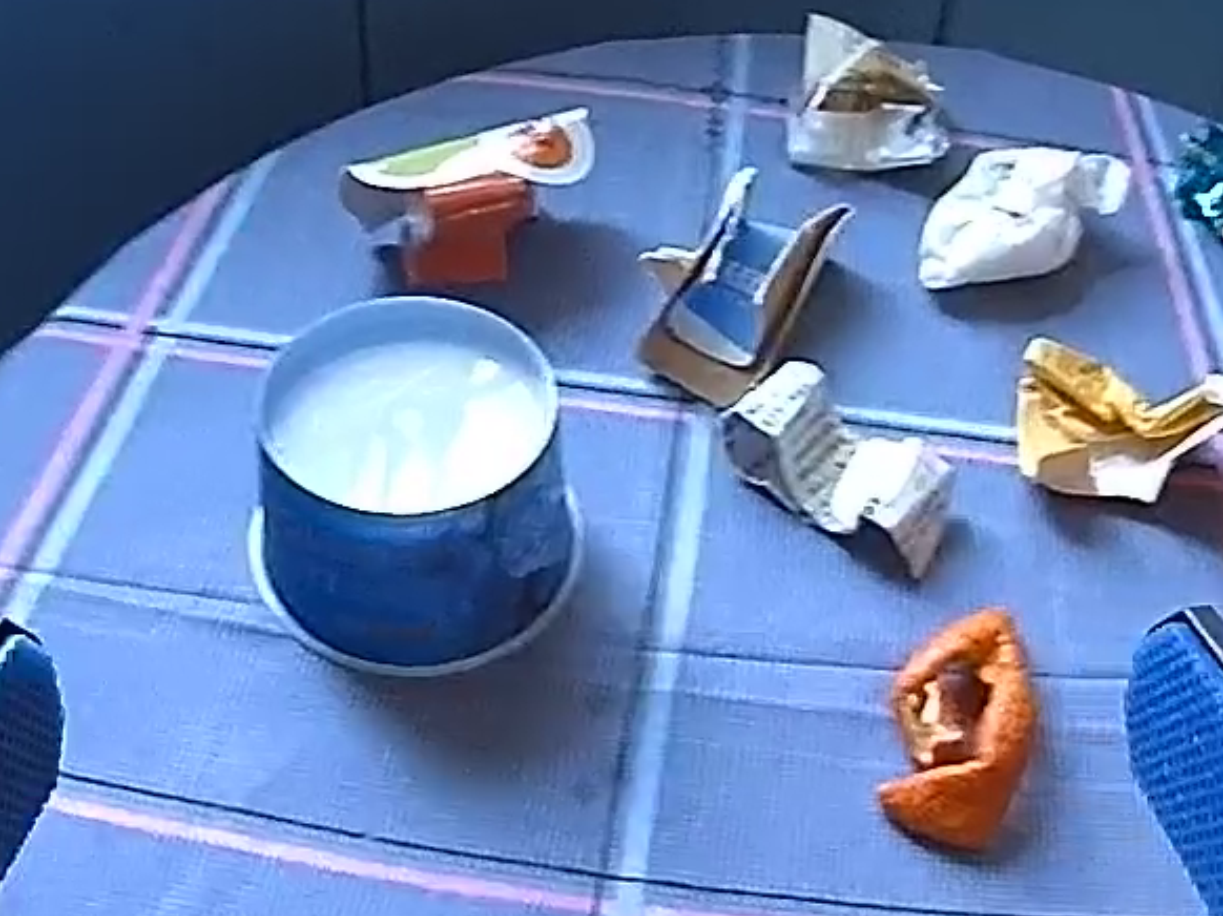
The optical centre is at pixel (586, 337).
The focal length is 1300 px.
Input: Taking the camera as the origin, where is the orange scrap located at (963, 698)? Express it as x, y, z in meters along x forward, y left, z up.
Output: (0.284, -0.087, -0.098)
